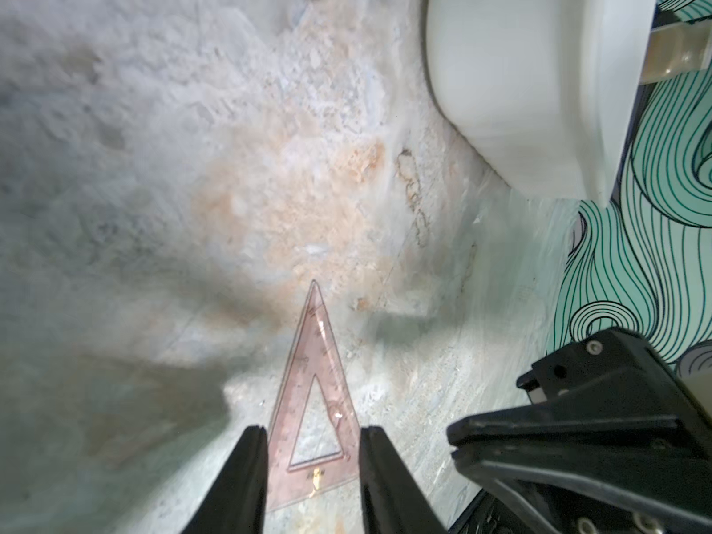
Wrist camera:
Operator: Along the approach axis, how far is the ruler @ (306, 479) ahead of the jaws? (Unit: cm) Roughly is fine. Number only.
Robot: 2
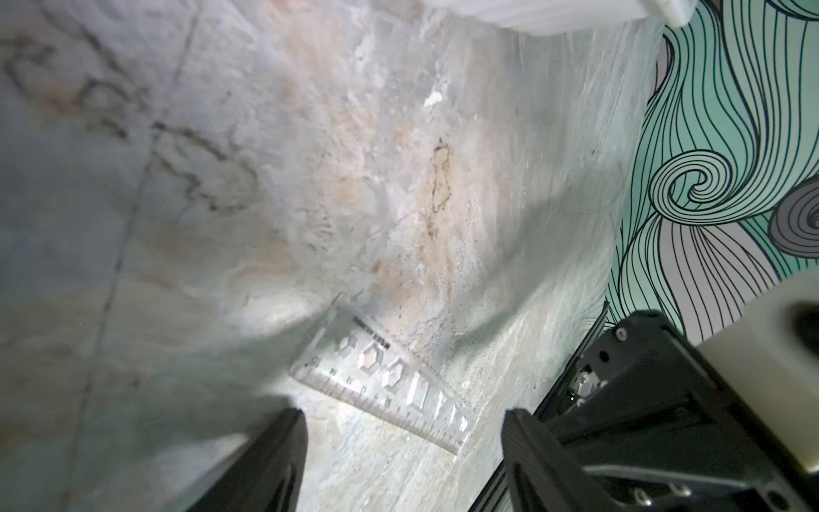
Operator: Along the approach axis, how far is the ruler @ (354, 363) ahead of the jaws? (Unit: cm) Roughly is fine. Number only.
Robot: 2
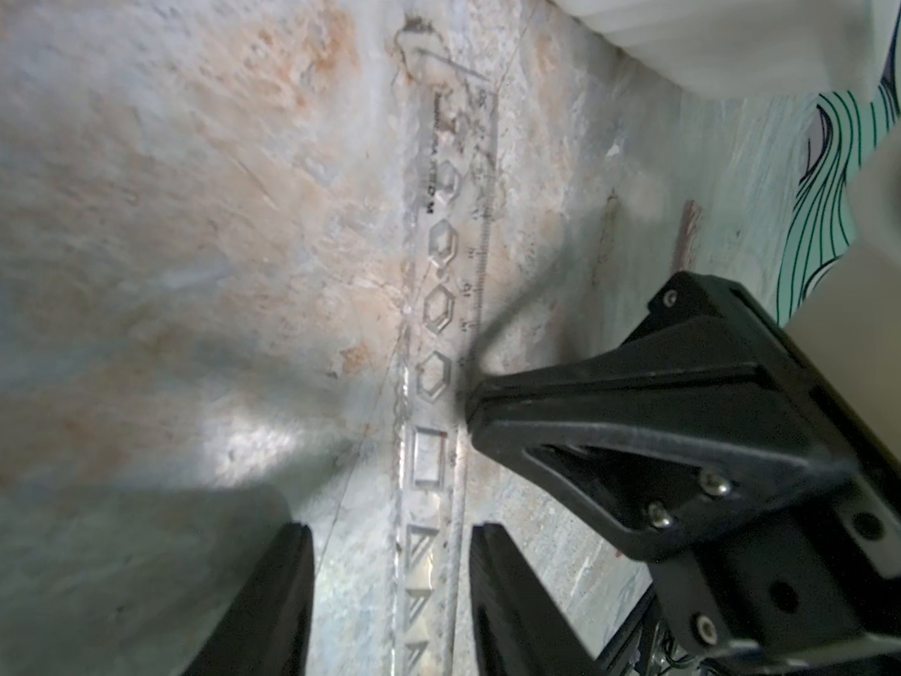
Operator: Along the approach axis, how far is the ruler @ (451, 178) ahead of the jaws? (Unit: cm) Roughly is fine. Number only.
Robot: 5
